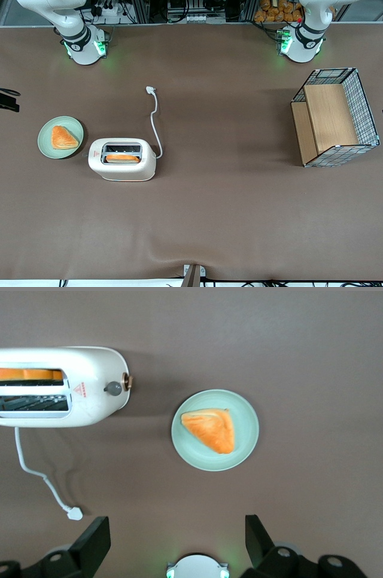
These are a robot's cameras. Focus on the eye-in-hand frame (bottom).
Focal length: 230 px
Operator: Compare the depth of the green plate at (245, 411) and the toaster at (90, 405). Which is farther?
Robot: the green plate
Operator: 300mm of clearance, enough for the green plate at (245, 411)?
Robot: yes
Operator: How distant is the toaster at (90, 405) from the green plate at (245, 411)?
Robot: ~324mm
